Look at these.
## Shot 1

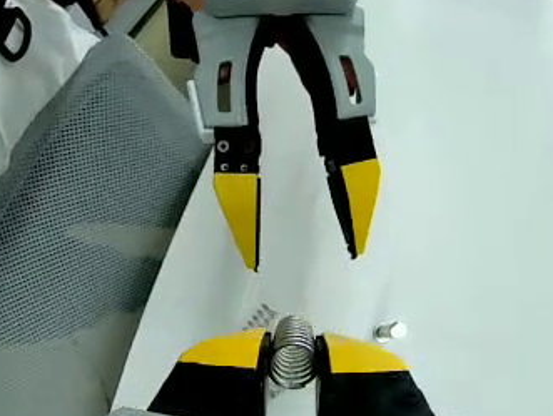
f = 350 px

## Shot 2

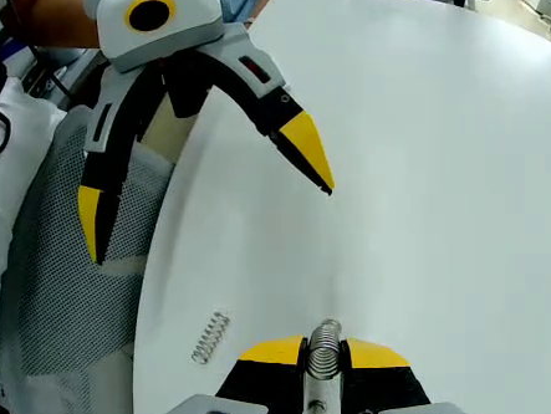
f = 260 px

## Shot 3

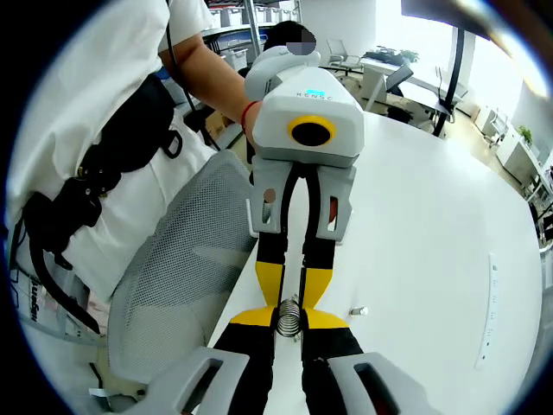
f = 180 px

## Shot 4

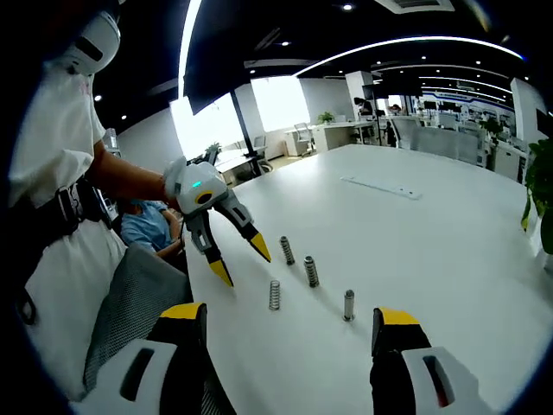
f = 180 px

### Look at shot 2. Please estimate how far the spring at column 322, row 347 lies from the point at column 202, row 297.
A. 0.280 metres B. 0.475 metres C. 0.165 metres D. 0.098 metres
C.

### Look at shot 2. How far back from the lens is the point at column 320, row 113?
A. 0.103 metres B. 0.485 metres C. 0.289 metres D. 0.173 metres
C.

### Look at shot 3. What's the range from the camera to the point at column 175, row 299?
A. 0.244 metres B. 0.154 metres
A.

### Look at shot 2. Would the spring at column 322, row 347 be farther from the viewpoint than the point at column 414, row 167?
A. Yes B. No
B.

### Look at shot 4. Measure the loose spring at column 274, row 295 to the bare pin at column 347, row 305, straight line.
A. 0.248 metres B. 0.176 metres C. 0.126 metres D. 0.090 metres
C.

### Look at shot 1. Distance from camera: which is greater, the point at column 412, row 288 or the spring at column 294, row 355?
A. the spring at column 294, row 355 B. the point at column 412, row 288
B.

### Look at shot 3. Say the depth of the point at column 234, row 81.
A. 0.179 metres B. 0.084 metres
A.

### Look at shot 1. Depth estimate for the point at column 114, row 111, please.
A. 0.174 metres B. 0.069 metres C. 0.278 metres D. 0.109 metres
C.

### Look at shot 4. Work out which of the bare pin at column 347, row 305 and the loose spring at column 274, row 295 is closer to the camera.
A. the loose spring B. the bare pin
B.

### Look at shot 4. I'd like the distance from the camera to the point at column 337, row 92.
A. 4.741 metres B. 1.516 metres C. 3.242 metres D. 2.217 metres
A.

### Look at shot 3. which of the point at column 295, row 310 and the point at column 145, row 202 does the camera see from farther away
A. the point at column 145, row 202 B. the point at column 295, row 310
A.

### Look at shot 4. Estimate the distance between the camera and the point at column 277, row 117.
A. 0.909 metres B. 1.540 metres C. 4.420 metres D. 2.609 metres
C.

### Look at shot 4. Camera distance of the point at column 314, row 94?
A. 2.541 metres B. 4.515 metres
B.

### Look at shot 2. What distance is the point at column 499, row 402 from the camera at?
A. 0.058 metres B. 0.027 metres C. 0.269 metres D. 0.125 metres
D.

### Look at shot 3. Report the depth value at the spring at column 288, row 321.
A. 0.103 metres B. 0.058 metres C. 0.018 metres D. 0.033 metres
A.

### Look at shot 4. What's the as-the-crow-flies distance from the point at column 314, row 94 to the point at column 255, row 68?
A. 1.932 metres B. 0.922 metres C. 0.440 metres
A.

